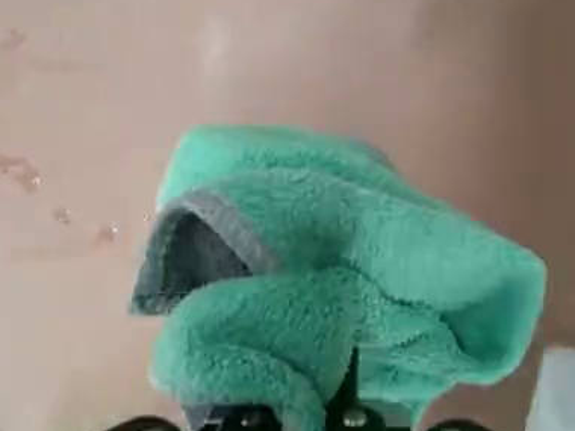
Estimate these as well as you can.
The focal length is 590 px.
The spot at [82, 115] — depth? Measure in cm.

Its depth is about 42.5cm.

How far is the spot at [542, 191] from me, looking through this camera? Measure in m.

The camera is 0.347m from the spot at [542, 191].

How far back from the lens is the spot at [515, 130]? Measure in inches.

Roughly 13.2in.

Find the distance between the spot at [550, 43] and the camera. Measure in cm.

Looks like 30.7cm.

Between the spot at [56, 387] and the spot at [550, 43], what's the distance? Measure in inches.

Best guess: 20.2in.

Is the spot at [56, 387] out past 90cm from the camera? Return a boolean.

false

